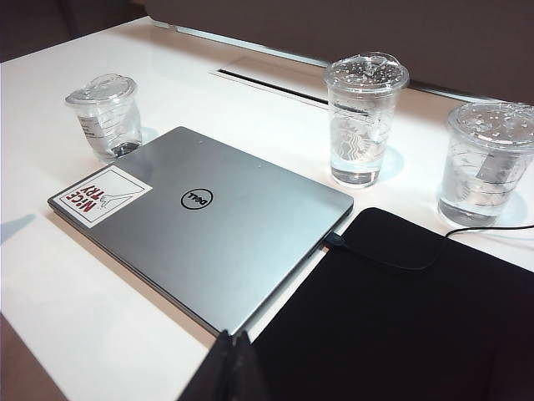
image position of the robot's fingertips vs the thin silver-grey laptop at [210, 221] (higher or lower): lower
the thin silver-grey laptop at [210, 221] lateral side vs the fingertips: left
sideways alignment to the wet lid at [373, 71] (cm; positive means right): +11.7
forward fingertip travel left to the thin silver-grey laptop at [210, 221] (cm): 29.8
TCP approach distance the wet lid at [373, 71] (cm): 38.8
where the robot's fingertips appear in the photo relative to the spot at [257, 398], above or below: above
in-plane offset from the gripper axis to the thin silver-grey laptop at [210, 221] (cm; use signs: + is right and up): (-6.8, -17.1)
